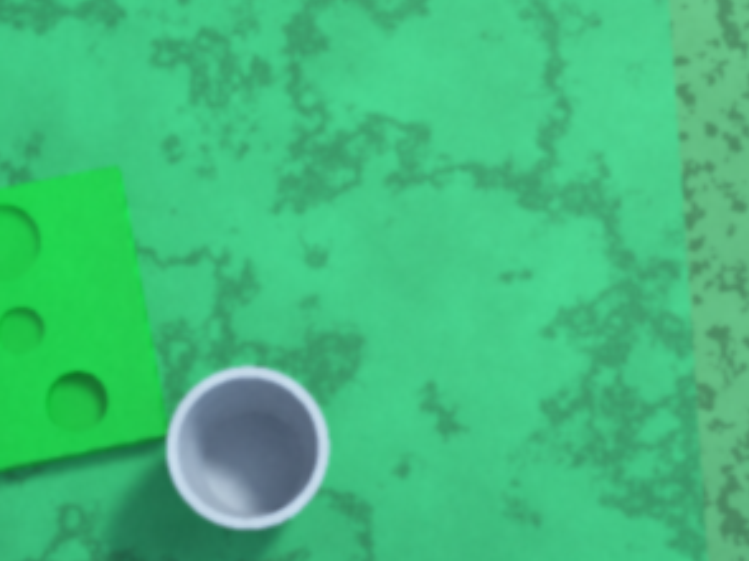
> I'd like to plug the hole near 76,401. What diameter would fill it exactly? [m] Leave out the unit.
0.02
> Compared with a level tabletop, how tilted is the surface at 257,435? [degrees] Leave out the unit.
0
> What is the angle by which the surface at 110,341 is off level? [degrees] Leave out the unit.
0
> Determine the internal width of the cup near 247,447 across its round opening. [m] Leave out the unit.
0.04
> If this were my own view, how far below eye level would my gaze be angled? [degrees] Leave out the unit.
78
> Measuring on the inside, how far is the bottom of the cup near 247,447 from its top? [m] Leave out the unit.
0.05
